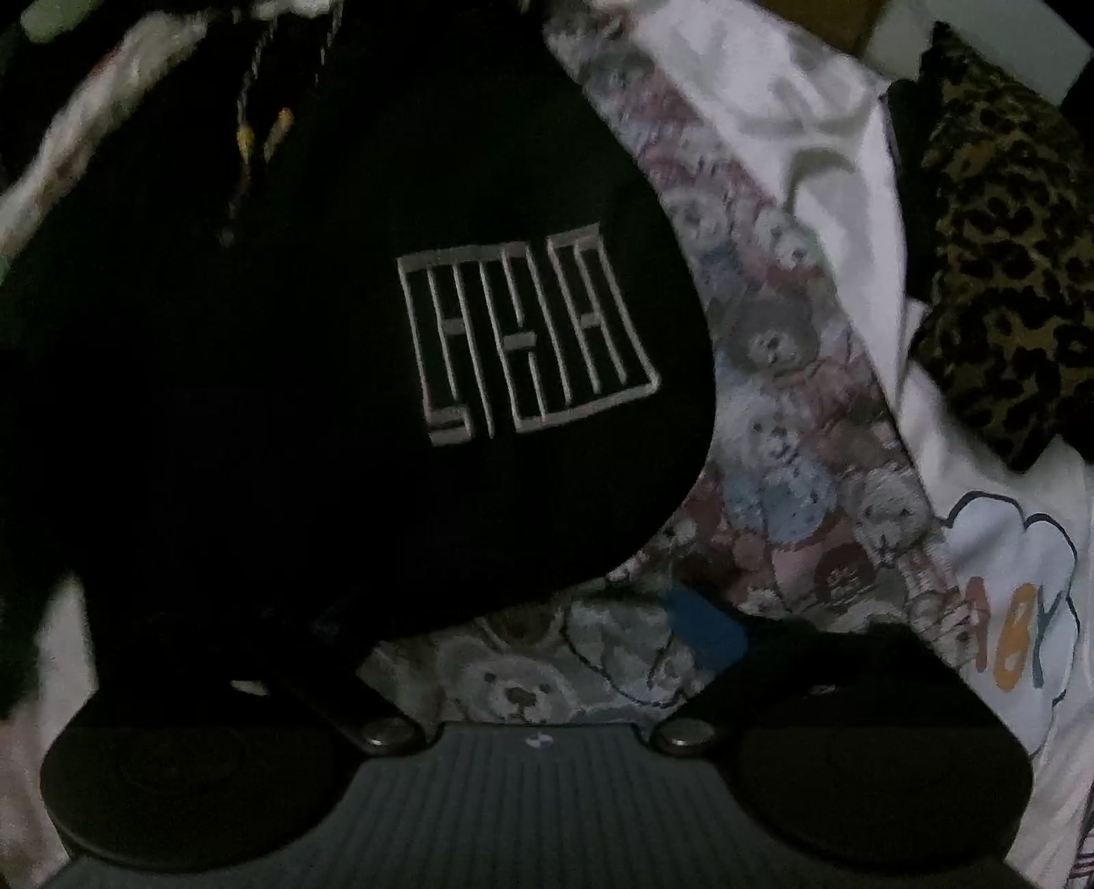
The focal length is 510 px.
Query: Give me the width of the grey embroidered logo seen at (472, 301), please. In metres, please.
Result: About 0.079 metres.
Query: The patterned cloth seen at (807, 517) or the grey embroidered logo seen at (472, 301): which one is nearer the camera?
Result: The patterned cloth, I think.
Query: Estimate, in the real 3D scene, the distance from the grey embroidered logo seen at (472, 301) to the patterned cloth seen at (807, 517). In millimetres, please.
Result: About 142 millimetres, straight-line.
